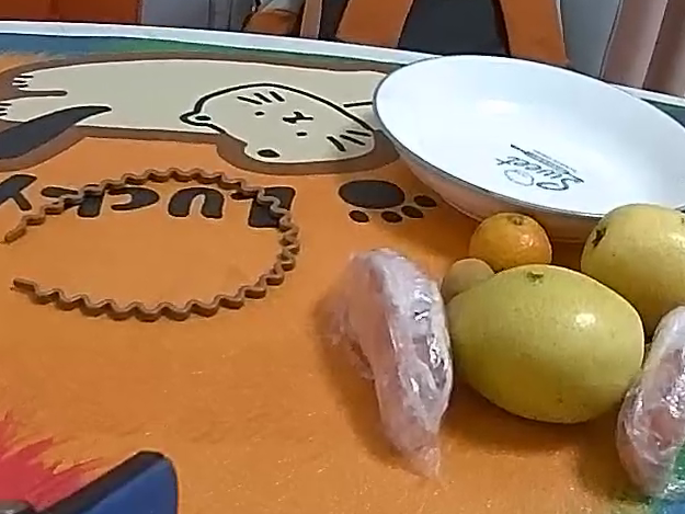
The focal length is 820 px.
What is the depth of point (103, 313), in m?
0.34
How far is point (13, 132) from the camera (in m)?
0.45
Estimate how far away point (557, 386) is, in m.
0.31
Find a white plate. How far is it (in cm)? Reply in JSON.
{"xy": [503, 135], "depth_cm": 53.6}
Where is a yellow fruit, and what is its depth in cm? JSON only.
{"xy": [546, 343], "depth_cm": 31.1}
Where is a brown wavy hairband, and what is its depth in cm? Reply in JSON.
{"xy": [241, 190], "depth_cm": 43.7}
